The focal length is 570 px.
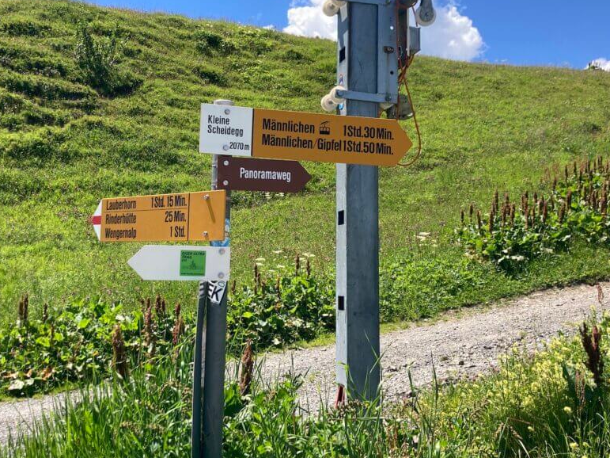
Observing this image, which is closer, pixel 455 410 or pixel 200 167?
pixel 455 410

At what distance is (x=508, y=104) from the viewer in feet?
90.8

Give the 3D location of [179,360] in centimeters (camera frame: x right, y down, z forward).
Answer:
(-82, 85, 370)

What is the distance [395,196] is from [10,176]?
441 inches

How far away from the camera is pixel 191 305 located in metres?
8.15

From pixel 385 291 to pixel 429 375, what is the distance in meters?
2.85

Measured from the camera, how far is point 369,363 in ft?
13.9

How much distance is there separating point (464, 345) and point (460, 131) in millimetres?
18265

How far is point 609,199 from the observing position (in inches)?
441

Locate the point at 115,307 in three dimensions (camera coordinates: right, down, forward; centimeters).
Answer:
(-247, 101, 729)

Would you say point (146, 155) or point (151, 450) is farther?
point (146, 155)

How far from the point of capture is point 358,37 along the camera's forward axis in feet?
13.9

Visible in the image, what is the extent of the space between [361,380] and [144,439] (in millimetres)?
1731

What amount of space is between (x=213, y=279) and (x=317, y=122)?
1001 millimetres

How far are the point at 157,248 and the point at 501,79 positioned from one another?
3230cm

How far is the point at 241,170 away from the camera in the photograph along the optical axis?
2.85 metres

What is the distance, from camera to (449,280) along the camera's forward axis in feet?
30.0

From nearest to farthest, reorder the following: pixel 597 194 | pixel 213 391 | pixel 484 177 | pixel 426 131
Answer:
pixel 213 391 → pixel 597 194 → pixel 484 177 → pixel 426 131

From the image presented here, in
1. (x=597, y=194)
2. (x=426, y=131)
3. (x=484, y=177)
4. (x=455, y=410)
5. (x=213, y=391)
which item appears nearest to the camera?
(x=213, y=391)

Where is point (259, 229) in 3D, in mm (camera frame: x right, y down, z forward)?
(-1119, 3, 13729)

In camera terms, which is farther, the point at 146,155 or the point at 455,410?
the point at 146,155

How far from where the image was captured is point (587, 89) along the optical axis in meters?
30.3

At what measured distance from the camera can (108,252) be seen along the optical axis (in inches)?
461
